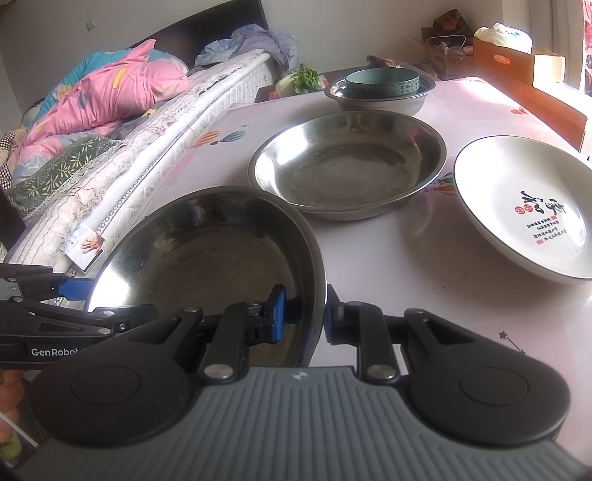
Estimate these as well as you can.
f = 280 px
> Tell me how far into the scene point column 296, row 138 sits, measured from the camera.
Around 324 mm.
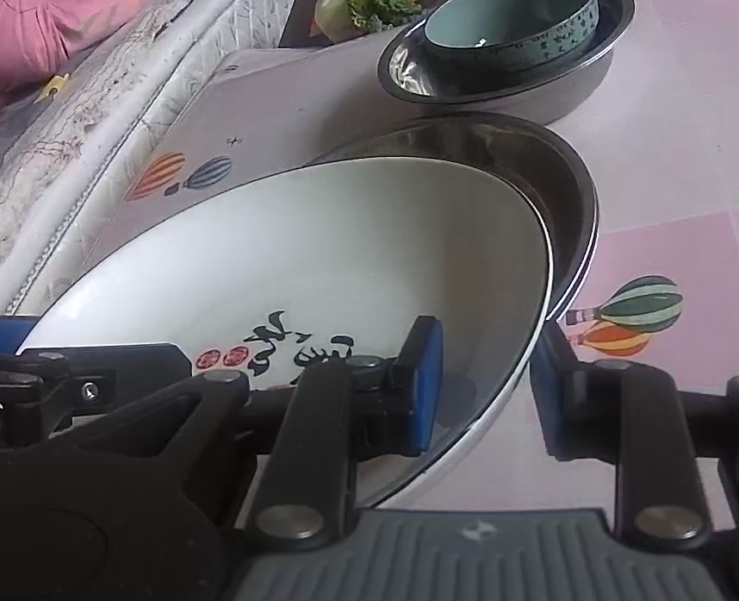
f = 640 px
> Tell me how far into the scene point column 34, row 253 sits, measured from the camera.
Around 549 mm.
